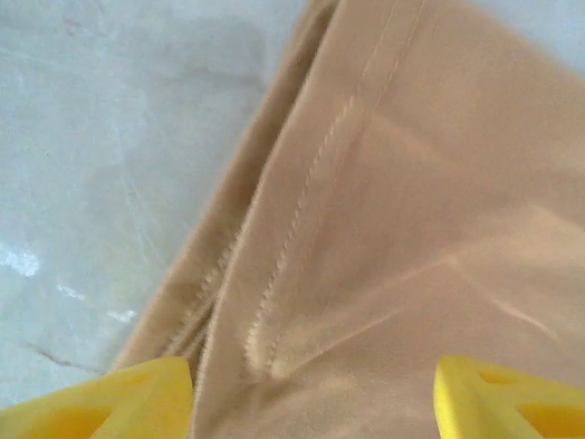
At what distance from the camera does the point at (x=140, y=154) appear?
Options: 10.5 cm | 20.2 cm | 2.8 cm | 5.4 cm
10.5 cm
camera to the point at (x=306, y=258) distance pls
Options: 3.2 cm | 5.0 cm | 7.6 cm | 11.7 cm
11.7 cm
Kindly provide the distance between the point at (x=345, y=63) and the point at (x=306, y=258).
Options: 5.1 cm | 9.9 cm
5.1 cm
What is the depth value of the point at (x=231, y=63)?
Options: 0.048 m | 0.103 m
0.103 m
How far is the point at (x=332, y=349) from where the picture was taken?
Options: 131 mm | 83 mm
131 mm
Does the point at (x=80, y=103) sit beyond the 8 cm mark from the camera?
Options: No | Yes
Yes
